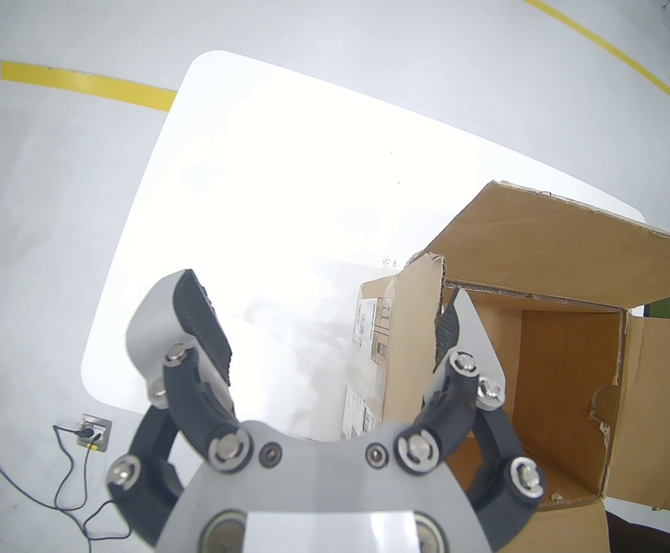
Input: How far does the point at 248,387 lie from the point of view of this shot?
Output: 14.5in
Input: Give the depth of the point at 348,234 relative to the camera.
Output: 16.0in
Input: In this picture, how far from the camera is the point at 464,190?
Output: 17.2in
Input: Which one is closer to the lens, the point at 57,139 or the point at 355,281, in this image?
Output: the point at 355,281
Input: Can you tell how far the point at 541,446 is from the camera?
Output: 13.5in
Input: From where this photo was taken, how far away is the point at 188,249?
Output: 14.7in
